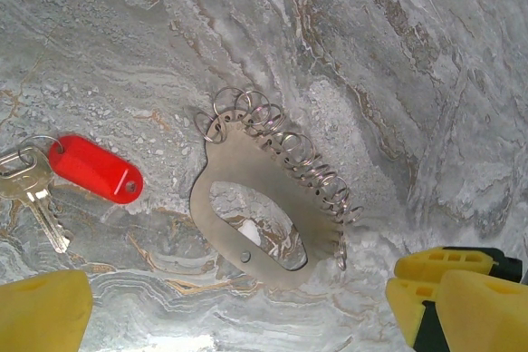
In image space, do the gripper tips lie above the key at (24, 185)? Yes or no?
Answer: No
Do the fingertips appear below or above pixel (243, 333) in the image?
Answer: Above
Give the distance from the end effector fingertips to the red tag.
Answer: 12.3cm
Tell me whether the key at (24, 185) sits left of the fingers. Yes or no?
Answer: Yes
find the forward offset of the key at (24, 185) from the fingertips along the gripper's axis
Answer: 7.3cm
